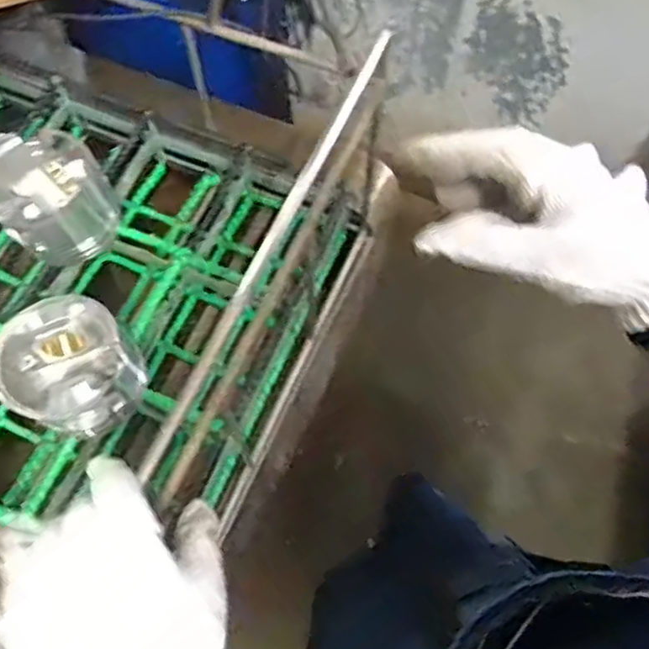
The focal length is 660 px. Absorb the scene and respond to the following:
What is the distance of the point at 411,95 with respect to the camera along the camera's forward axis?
139.9 cm

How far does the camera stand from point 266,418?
2.500ft

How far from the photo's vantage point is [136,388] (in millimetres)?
634

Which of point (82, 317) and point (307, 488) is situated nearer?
point (82, 317)

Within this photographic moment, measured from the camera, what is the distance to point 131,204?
0.844 m

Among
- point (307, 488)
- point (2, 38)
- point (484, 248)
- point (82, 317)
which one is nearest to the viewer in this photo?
point (484, 248)

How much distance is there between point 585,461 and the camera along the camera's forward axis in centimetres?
144.9

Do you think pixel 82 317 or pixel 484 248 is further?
pixel 82 317

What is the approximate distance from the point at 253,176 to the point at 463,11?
2.060 feet

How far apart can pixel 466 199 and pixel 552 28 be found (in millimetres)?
906

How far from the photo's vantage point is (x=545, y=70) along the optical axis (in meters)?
1.215

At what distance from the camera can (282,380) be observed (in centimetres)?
77.4

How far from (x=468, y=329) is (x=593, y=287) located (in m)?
1.166

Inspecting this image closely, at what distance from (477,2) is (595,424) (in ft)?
2.866

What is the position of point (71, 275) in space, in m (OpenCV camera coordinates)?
(-0.298, -0.058, 0.771)

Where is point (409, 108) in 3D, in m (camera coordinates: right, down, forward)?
(0.186, -0.471, 1.425)

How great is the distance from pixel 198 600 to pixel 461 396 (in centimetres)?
124.4

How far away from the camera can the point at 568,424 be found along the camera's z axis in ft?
4.739

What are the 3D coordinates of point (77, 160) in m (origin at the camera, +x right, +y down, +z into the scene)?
(-0.249, -0.166, 0.659)

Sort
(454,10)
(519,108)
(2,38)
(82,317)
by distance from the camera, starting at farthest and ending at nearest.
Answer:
(519,108), (454,10), (2,38), (82,317)

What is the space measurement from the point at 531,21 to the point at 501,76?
13.7 cm

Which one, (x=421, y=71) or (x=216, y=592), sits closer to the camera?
(x=216, y=592)

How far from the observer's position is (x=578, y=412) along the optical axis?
1416 millimetres
